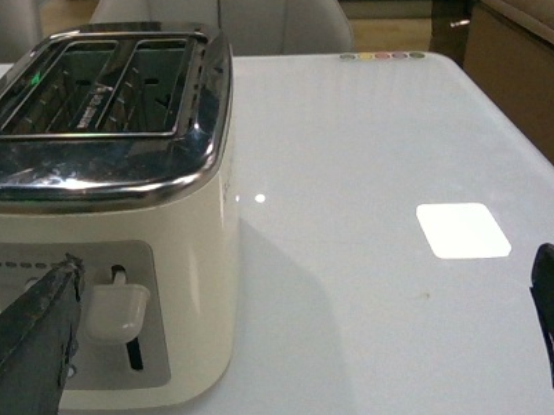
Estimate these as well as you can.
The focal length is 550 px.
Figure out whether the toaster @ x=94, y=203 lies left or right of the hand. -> left
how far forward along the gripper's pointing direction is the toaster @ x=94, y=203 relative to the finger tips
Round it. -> 0.12 meters
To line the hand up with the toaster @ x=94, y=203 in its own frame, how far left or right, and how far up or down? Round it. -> 0.07 meters left and 0.08 meters down
